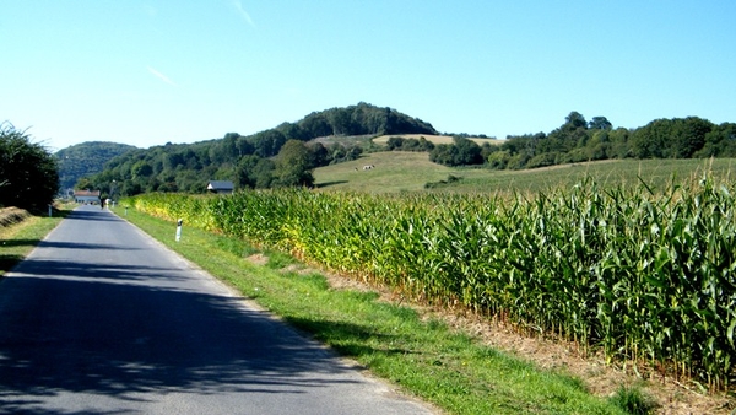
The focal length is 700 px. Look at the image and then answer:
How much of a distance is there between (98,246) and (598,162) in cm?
2072

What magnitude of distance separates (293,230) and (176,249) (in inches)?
255

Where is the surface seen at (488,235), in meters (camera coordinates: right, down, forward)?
(1.84, 0.42, 10.72)

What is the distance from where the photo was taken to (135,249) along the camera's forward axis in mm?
25109

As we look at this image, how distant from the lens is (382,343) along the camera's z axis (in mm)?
9672

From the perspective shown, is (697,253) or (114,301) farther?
(114,301)

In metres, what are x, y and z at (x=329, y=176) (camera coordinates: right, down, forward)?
(-2.92, -2.36, 53.16)

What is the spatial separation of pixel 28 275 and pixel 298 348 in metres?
9.19

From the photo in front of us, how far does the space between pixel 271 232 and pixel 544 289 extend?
16.0 metres

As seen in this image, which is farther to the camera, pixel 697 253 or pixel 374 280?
pixel 374 280

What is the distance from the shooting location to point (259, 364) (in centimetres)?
823

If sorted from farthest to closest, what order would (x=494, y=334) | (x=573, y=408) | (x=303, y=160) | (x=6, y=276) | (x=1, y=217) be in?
1. (x=303, y=160)
2. (x=1, y=217)
3. (x=6, y=276)
4. (x=494, y=334)
5. (x=573, y=408)

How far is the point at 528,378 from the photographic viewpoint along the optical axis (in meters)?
8.00

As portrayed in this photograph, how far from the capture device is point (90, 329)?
980cm

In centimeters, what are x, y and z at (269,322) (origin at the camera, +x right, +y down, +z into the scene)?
(-157, 183, 1121)

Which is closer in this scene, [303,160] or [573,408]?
[573,408]

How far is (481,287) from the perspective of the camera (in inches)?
436

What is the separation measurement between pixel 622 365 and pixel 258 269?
42.5 feet

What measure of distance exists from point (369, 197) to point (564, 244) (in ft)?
34.3

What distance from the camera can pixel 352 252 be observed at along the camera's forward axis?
16.2m

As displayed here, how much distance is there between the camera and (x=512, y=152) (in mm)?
49156

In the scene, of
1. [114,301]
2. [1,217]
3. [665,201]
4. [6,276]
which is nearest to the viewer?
[665,201]

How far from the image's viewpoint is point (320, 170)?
2331 inches
